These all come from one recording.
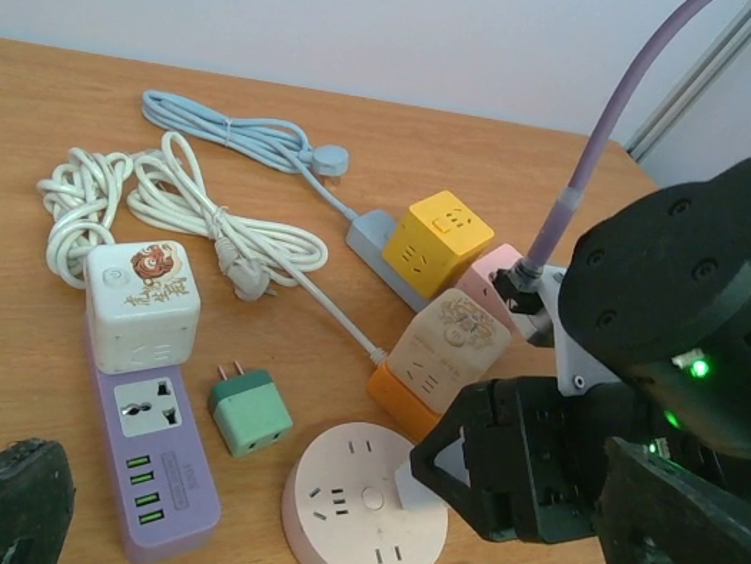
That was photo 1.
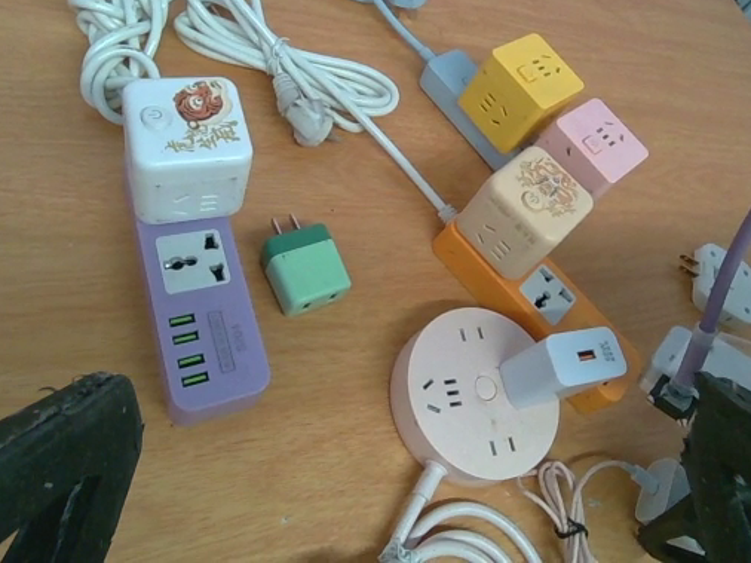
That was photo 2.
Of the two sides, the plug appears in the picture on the right.
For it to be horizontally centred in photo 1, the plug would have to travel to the right.
